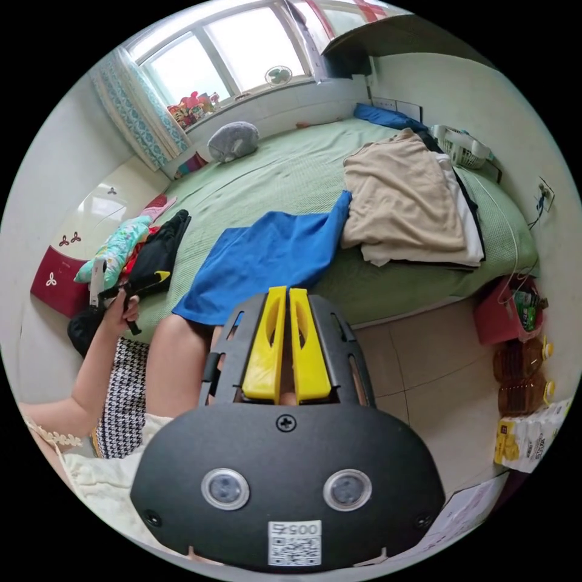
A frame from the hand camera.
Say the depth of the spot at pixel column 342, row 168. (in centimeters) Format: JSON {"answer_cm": 47.3}
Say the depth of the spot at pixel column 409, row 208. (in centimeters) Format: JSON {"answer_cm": 24.4}
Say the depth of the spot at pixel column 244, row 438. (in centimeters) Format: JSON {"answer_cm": 4.0}
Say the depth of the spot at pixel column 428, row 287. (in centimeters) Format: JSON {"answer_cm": 28.4}
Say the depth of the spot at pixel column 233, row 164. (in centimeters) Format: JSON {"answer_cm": 96.5}
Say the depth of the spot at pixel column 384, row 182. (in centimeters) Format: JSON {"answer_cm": 27.8}
